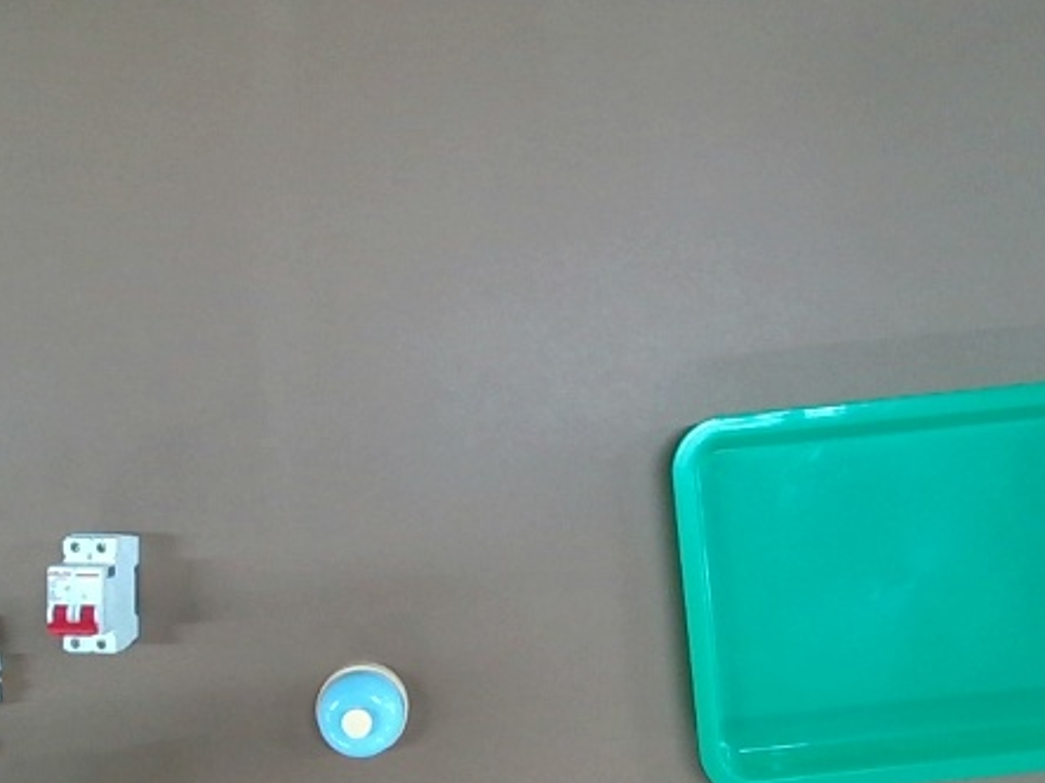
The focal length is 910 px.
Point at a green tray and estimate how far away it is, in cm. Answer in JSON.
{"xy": [928, 586], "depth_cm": 64.0}
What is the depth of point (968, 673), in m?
0.642
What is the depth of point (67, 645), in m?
0.589
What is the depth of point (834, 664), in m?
0.643
